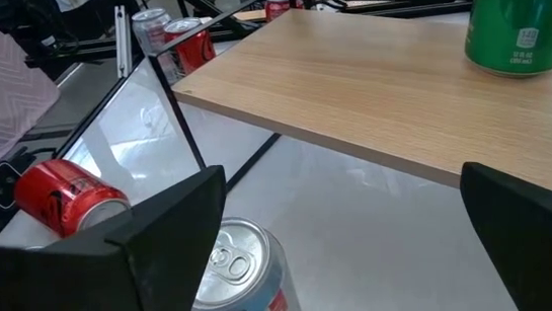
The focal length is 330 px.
Operator: Looking from the camera, should the label 'the silver can at (x=247, y=284) is on the left of the red Coke can at (x=63, y=196)' be rejected?
A) yes
B) no
Robot: A)
Operator: If the box drawn around the red Coke can at (x=63, y=196) is expanded until it covers the silver can at (x=247, y=284) too, which vertical edge of the box stays where it was, the right or left one?
A) right
B) left
Robot: B)
Operator: If someone said the red Coke can at (x=63, y=196) is farther from the camera than the silver can at (x=247, y=284), would they be right or wrong?
A) right
B) wrong
Robot: A)
Operator: Using a heat-style depth colormap where near is light and far is dark, would the red Coke can at (x=63, y=196) or the silver can at (x=247, y=284) be the darker patch? Select the red Coke can at (x=63, y=196) or the silver can at (x=247, y=284).
A) the silver can
B) the red Coke can
Robot: B)
